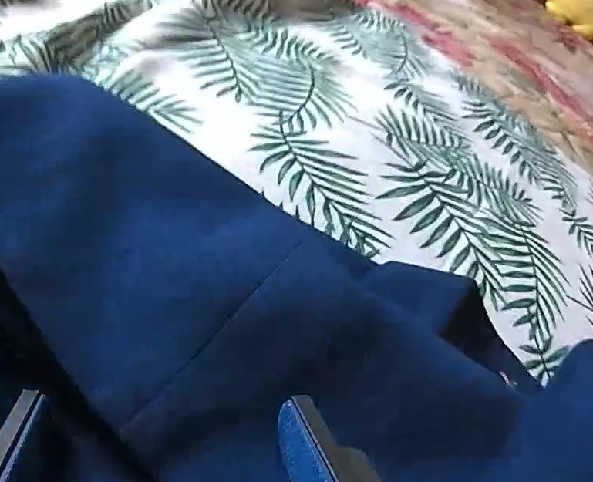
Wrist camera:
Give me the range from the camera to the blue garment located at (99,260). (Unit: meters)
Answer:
About 0.122 m.
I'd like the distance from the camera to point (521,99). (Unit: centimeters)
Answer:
About 58.0 cm.
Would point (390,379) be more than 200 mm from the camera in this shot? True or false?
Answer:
False.
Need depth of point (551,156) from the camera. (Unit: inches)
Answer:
About 18.7 in.
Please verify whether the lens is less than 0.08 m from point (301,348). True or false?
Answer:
False.
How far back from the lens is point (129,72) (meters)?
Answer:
About 0.281 m.
